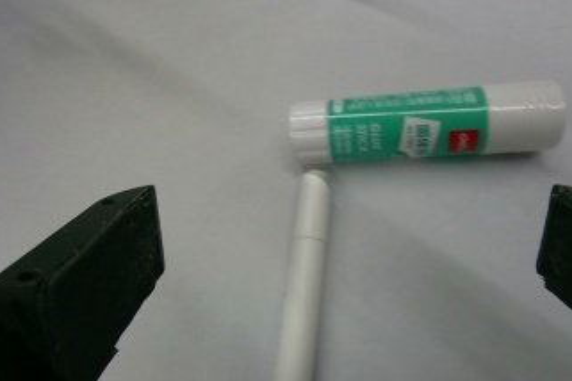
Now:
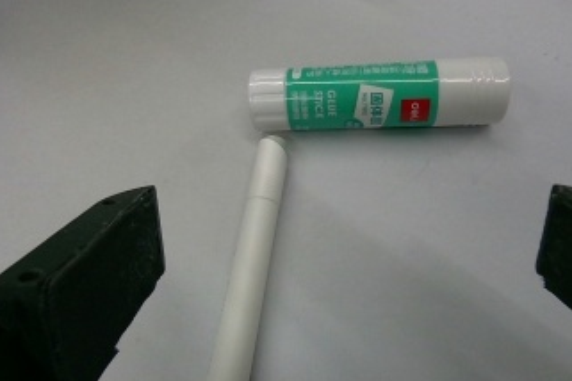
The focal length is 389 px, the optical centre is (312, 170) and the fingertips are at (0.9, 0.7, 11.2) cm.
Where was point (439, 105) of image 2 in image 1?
[489, 135]
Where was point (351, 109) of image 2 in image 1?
[397, 142]
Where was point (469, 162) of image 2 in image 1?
[521, 191]
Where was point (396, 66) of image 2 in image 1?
[442, 95]
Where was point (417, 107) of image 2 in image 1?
[466, 138]
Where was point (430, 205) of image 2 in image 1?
[482, 239]
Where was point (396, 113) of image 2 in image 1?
[443, 144]
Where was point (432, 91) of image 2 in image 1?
[481, 121]
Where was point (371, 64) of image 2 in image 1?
[415, 94]
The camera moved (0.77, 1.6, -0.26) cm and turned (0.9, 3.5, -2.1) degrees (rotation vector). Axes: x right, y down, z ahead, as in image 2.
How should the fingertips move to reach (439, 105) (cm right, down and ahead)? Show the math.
Same point in image 1: (489, 135)
Lens distortion: small
Corrected for the turn = (489, 135) rotated by (-0.9, -3.5, 2.1) degrees = (462, 148)
Parallax in y = 148 − 105 = 43 px
Pixels from centre = 148 − 170 = -22 px
Depth = (focal length × move down − pixels from centre × move ahead) / parallax = (389 × 1.6 − (-22) × (-0.26)) / 43 = (622.4 − 5.72) / 43 = 616.68 / 43 = 14.3 cm
Right of the camera = (x − centre x) × depth / focal length = (439 − 312) × 14.3 / 389 = 4.7 cm
Down from the camera = (y − centre y) × depth / focal length = (105 − 170) × 14.3 / 389 = -2.4 cm
From the fingertips = (right, down, depth) − fingertips = (4.7, -2.4, 14.3) − (0.9, 0.7, 11.2) = (3.8, -3.1, 3.1) cm
Between the fingers? no
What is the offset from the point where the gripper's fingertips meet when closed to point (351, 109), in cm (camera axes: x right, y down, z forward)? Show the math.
Same point in image 1: (397, 142)
Lens distortion: small
Corrected for the turn = (397, 142) rotated by (-0.9, -3.5, 2.1) degrees = (373, 151)
Parallax in y = 151 − 109 = 42 px
Pixels from centre = 151 − 170 = -19 px
Depth = (focal length × move down − pixels from centre × move ahead) / parallax = (389 × 1.6 − (-19) × (-0.26)) / 42 = (622.4 − 4.94) / 42 = 617.46 / 42 = 14.7 cm
Right of the camera = (x − centre x) × depth / focal length = (351 − 312) × 14.7 / 389 = 1.5 cm
Down from the camera = (y − centre y) × depth / focal length = (109 − 170) × 14.7 / 389 = -2.3 cm
From the fingertips = (right, down, depth) − fingertips = (1.5, -2.3, 14.7) − (0.9, 0.7, 11.2) = (0.6, -3.0, 3.5) cm
Between the fingers? no
